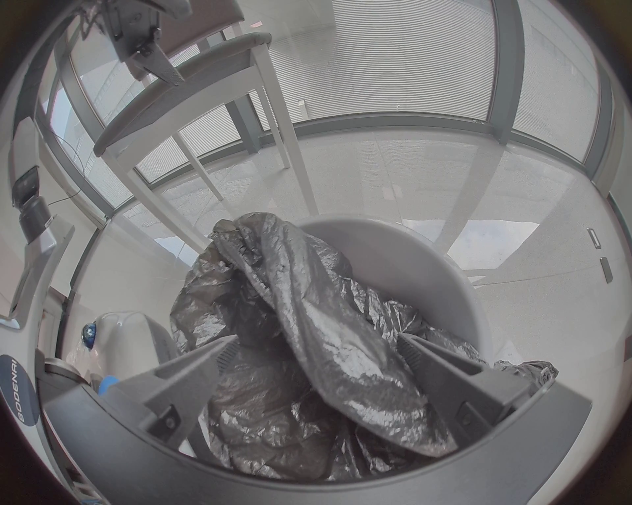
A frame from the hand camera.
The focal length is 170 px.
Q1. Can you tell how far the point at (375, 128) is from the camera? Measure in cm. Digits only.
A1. 77

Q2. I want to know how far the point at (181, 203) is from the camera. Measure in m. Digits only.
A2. 0.80

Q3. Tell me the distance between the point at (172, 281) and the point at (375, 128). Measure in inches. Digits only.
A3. 46

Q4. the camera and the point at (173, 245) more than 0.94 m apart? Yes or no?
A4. No.

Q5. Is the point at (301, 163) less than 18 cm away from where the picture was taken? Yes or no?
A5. No.

